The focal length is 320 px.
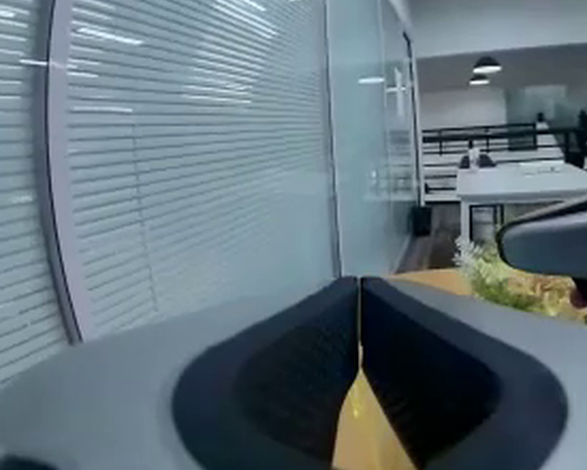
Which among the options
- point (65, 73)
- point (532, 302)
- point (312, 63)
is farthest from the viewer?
point (312, 63)

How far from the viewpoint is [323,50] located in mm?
1196

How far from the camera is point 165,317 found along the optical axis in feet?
2.348

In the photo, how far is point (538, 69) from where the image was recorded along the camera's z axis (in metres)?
3.865

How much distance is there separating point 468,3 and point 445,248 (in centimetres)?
304.0

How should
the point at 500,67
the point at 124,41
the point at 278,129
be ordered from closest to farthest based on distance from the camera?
the point at 124,41
the point at 278,129
the point at 500,67

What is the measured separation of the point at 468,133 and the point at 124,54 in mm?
5483

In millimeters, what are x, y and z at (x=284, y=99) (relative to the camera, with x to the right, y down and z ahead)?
(-39, -442, 1010)

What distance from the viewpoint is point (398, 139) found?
2542 millimetres

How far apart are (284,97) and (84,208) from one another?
0.714m

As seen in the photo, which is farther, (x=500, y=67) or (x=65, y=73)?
(x=500, y=67)

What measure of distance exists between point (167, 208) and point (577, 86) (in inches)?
243.87

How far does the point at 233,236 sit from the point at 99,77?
19.85 inches

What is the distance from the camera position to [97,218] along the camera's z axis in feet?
1.814

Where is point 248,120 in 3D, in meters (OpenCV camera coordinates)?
(-0.133, -0.311, 0.871)

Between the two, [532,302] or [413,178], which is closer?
[532,302]

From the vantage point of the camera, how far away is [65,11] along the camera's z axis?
0.400 m

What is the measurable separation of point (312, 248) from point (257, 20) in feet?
2.772

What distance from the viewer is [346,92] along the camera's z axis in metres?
1.451

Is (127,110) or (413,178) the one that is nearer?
(127,110)

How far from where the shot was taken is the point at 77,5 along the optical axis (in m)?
0.415

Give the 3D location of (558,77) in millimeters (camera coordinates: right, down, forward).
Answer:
(4415, -2338, 3788)

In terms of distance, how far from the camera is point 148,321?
2.222ft
